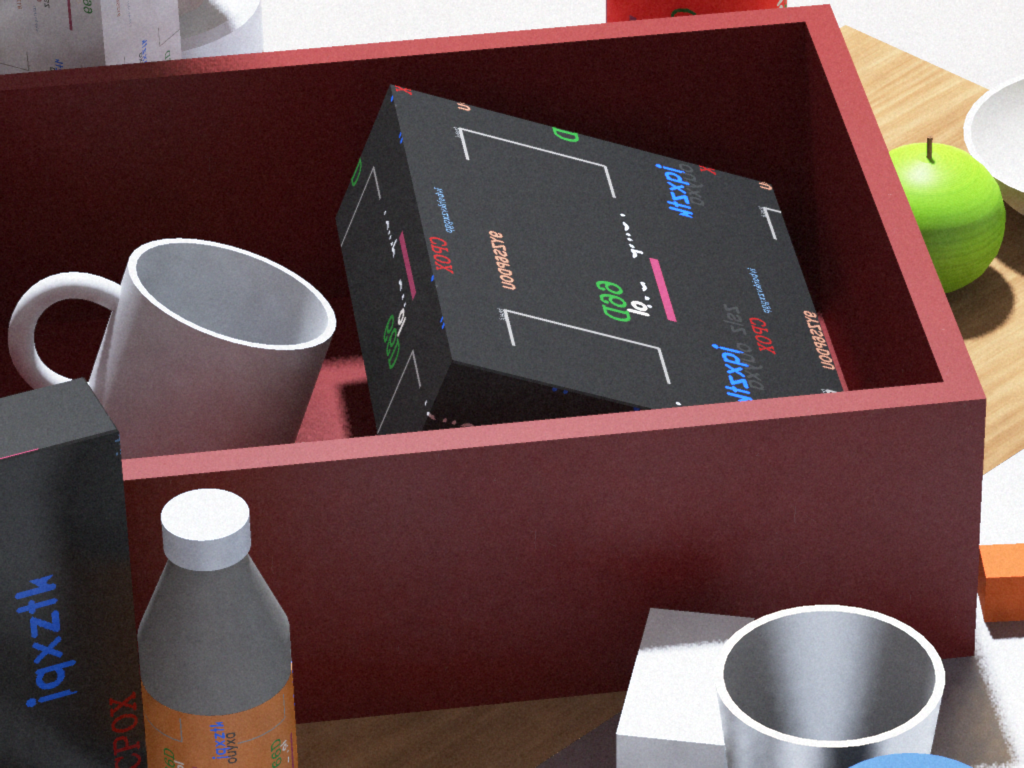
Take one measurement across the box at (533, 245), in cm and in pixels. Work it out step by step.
Physical size ~ 18.5 cm
Endpoints: (344, 263), (784, 222)
Size in the image = sqrt((784 - 344)**2 + (263 - 222)**2) = 442 px
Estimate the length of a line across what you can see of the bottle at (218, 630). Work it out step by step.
Physical size ~ 5.2 cm
Endpoints: (138, 635), (288, 626)
Size in the image = sqrt((288 - 138)**2 + (635 - 626)**2) = 150 px
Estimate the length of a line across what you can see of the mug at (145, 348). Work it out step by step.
Physical size ~ 12.5 cm
Endpoints: (13, 361), (333, 331)
Size in the image = sqrt((333 - 13)**2 + (361 - 331)**2) = 321 px
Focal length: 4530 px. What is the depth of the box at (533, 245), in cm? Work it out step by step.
Depth = focal length * physical size / size in the image = 4530 * 18.5 / 442 = 189.6 cm
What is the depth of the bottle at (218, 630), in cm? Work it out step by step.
Depth = focal length * physical size / size in the image = 4530 * 5.2 / 150 = 157.0 cm
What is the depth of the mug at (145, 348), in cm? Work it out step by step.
Depth = focal length * physical size / size in the image = 4530 * 12.5 / 321 = 176.4 cm
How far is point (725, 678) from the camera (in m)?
1.585
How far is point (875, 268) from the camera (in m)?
1.800
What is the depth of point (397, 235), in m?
1.792
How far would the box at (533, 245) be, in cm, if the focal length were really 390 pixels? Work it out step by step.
Depth = focal length * physical size / size in the image = 390 * 18.5 / 442 = 16.3 cm
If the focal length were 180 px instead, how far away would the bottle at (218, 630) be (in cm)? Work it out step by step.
Depth = focal length * physical size / size in the image = 180 * 5.2 / 150 = 6.2 cm
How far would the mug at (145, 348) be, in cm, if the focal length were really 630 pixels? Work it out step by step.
Depth = focal length * physical size / size in the image = 630 * 12.5 / 321 = 24.5 cm
